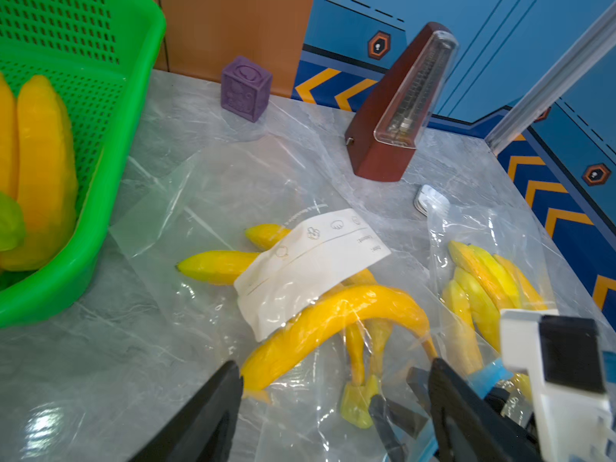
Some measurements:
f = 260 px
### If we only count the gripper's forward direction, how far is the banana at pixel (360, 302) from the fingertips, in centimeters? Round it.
11 centimeters along the approach axis.

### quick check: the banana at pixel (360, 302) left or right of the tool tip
My answer: right.

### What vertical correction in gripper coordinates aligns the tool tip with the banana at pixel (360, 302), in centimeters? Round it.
Move the gripper 6 centimeters down.

